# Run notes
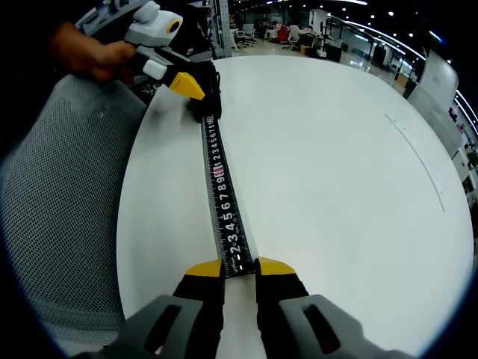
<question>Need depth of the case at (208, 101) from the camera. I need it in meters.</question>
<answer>The camera sees the case at (208, 101) at a depth of 0.200 m.</answer>
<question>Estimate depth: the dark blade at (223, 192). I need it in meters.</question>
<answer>The dark blade at (223, 192) has a depth from the camera of 0.150 m.</answer>
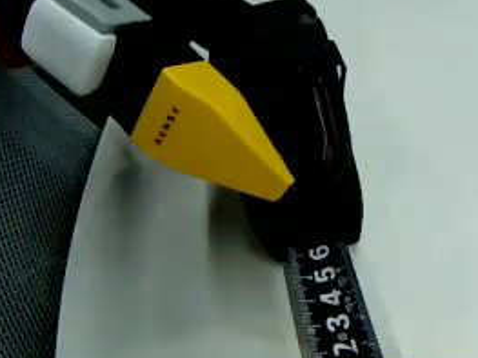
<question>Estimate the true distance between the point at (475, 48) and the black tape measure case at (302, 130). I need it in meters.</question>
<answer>The actual distance between the point at (475, 48) and the black tape measure case at (302, 130) is close to 0.182 m.</answer>
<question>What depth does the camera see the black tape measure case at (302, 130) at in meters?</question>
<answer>The black tape measure case at (302, 130) lies at roughly 0.123 m from the camera.</answer>
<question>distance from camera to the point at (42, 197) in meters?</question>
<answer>The image puts the point at (42, 197) at a depth of 0.233 m.</answer>
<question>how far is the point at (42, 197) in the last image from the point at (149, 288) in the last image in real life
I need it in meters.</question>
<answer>Between the point at (149, 288) in the last image and the point at (42, 197) in the last image, the distance is 0.115 m.</answer>
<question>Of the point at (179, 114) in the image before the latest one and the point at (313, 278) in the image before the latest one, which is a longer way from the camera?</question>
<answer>Depth comparison of the point at (179, 114) in the image before the latest one and the point at (313, 278) in the image before the latest one: the farther is the point at (179, 114) in the image before the latest one.</answer>
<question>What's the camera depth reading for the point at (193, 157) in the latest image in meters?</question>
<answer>The point at (193, 157) in the latest image lies at roughly 0.116 m from the camera.</answer>
